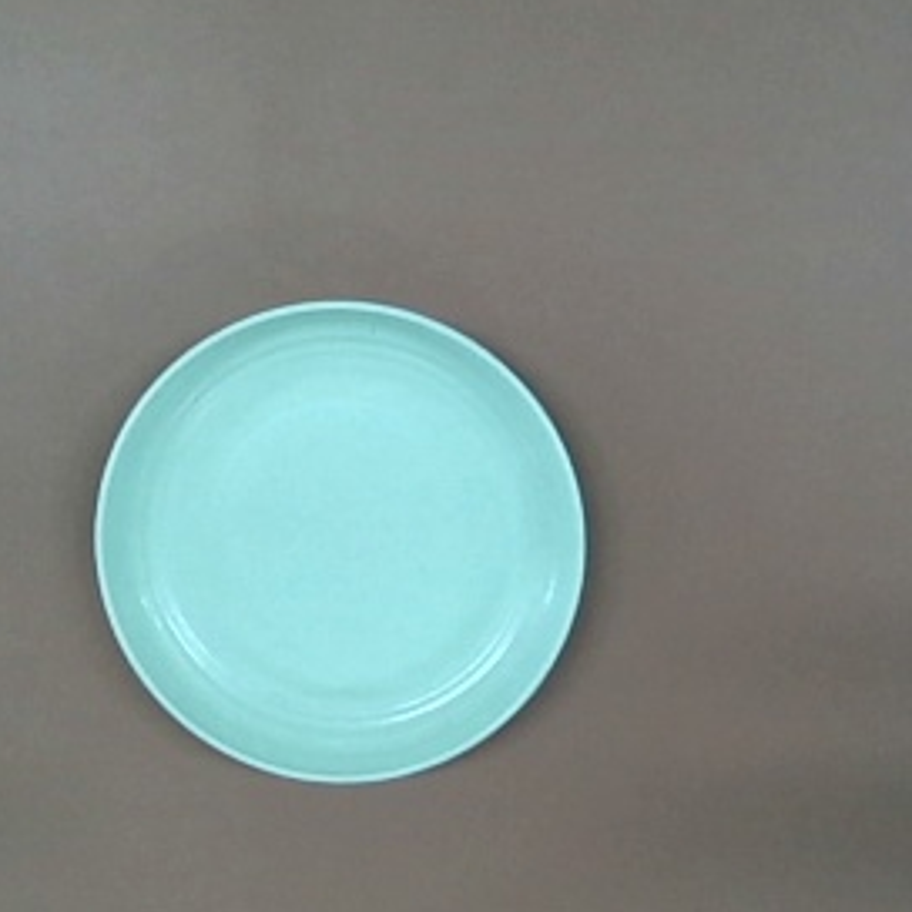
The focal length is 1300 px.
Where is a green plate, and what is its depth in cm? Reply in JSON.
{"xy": [340, 501], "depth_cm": 54.6}
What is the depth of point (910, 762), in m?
0.570
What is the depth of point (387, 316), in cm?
51.5
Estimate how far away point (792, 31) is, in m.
0.517
